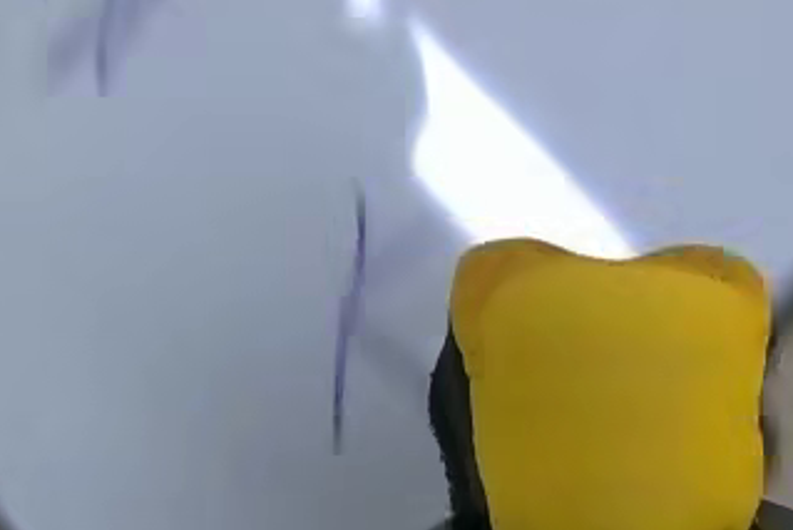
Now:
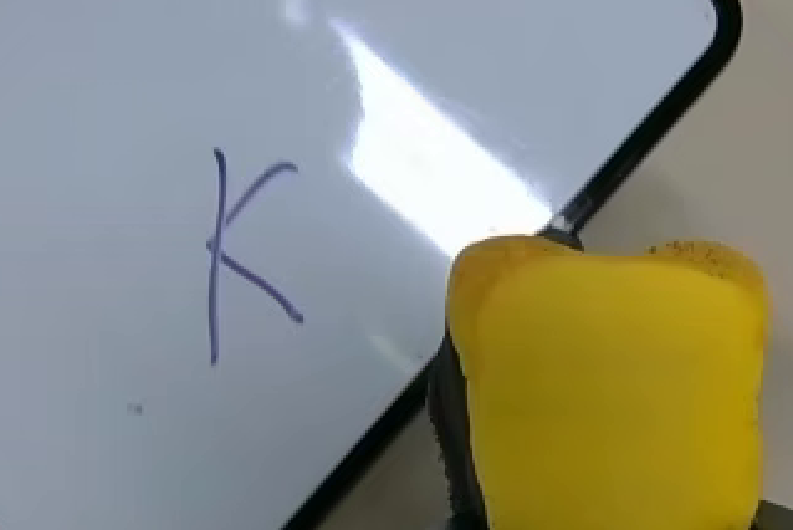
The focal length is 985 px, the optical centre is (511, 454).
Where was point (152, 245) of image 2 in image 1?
[190, 227]
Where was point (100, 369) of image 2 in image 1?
[124, 355]
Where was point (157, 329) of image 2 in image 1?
[188, 318]
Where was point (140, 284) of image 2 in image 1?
[173, 269]
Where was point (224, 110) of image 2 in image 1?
[278, 91]
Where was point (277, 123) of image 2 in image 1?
[333, 110]
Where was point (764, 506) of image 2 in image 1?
on the gripper
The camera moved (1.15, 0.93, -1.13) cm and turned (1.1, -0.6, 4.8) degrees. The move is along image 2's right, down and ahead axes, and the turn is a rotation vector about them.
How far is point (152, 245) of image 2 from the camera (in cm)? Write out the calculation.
Match in image 1: (190, 227)
Lens distortion: small
Corrected for the turn = (190, 227) rotated by (-1.1, 0.6, -4.8) degrees = (186, 275)
Parallax in x = 186 - 152 = 34 px
Pixels from centre = 186 - 511 = -325 px
Depth = (focal length × move right - pixels from centre × move ahead) / parallax = (985 × 1.15 - (-325) × (-1.13)) / 34 = (1132.75 - 367.25) / 34 = 765.5 / 34 = 22.5 cm
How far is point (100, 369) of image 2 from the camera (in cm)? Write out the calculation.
Match in image 1: (124, 355)
Lens distortion: small
Corrected for the turn = (124, 355) rotated by (-1.1, 0.6, -4.8) degrees = (130, 407)
Parallax in y = 407 - 369 = 38 px
Pixels from centre = 407 - 454 = -47 px
Depth = (focal length × move down - pixels from centre × move ahead) / parallax = (985 × 0.93 - (-47) × (-1.13)) / 38 = (916.05 - 53.11) / 38 = 862.94 / 38 = 22.7 cm
